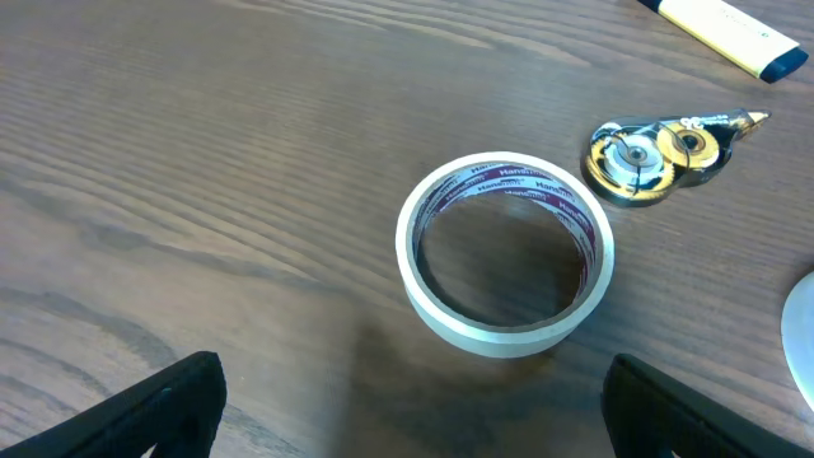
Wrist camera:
Question: Which ways, and how much each, should the gripper shift so its fingertips land on the tape roll seen at (x=481, y=173)? Measure in centimetres.
Answer: right by 3 / up by 1 / forward by 12

Question: Which ways, and how much each, should the gripper shift so its fingertips land on the yellow highlighter? Measure in centimetres.
Answer: right by 19 / up by 6 / forward by 18

